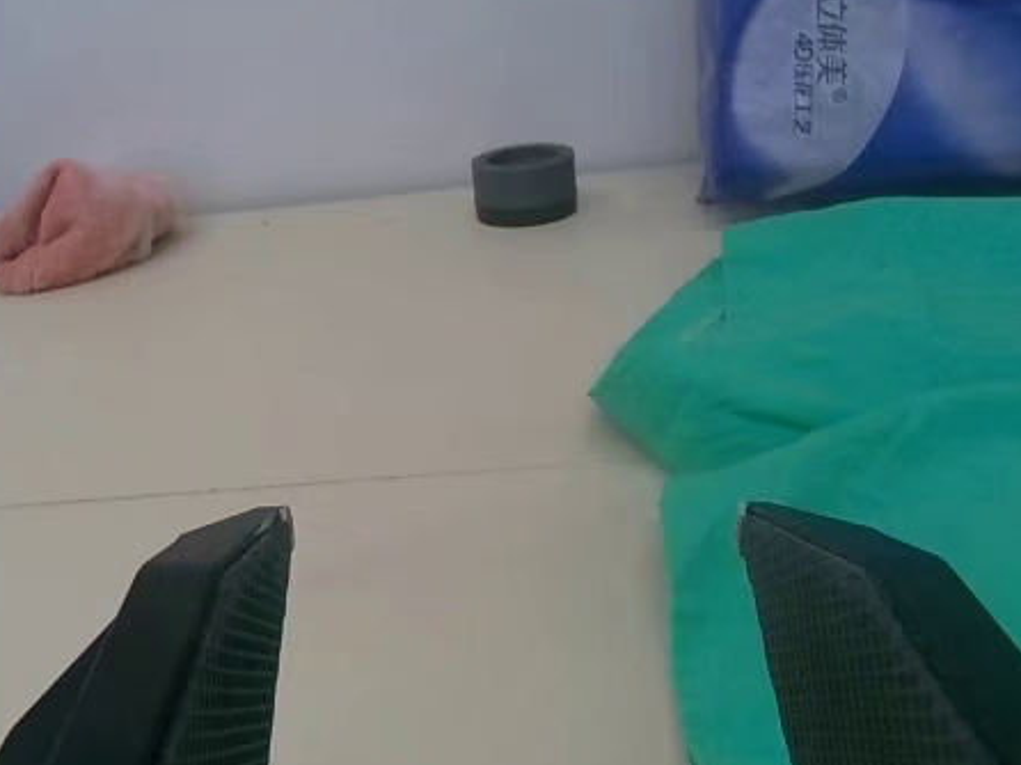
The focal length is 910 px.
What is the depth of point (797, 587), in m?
0.090
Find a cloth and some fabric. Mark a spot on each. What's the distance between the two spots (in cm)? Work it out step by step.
Cloth: at (81, 223), depth ≈ 52.9 cm
Fabric: at (944, 376), depth ≈ 28.1 cm
Offset across the image ≈ 38.7 cm
Depth offset = 52.9 − 28.1 = 24.8 cm
Distance = √(offset across the image² + depth offset²) = √(38.7² + 24.8²) = 46.0 cm
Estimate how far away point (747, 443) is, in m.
0.256
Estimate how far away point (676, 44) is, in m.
0.556
